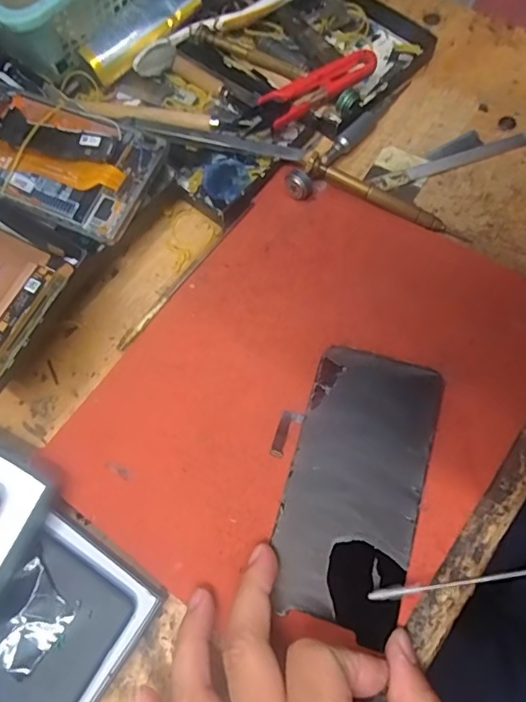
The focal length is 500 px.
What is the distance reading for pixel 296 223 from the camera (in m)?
0.327

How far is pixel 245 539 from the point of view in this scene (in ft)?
0.851

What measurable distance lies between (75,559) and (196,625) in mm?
75

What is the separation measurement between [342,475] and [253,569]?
0.216 feet

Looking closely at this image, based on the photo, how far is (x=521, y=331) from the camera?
292mm

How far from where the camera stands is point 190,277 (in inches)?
12.51

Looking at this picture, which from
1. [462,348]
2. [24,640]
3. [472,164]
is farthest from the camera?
[472,164]

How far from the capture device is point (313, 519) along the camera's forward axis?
25.9cm

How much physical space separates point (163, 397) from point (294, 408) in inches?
2.98

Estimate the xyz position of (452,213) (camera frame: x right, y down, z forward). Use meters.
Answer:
(0.119, -0.087, 0.329)

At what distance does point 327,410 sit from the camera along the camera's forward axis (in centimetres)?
28.1

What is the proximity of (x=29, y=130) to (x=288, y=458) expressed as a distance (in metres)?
0.251

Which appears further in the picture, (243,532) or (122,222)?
(122,222)

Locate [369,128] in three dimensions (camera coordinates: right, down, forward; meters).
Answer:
(0.072, -0.151, 0.351)

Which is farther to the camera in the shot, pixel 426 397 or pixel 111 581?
pixel 426 397

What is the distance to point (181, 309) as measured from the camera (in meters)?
0.308

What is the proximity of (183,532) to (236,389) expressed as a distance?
83 mm

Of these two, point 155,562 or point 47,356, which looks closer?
point 155,562

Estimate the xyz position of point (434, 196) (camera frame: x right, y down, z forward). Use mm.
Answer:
(109, -99, 334)

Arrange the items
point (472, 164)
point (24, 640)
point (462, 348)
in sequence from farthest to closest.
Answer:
point (472, 164) > point (462, 348) > point (24, 640)

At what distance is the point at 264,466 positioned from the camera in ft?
0.895

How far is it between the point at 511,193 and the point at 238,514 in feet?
0.851

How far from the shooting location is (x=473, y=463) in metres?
0.268
